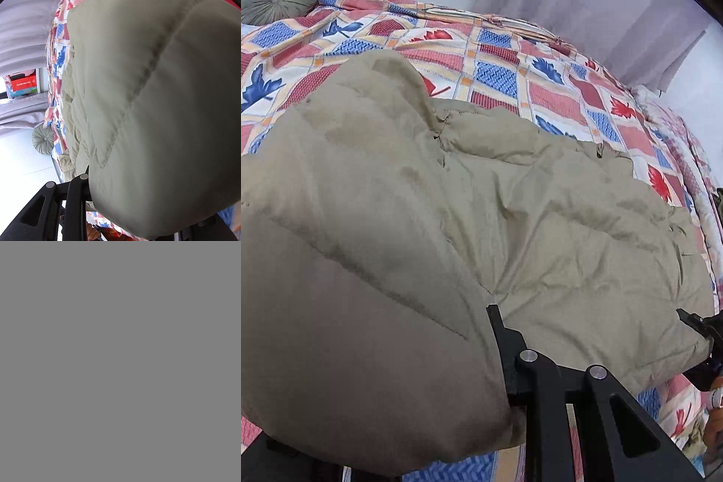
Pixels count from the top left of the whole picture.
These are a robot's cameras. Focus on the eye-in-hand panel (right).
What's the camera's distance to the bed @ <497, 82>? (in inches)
15.4
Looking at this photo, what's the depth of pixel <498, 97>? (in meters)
0.373
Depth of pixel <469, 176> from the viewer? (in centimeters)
17.9
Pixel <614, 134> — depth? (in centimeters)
47.2
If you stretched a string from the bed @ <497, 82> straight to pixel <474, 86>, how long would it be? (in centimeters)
7.0
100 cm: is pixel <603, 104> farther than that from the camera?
no
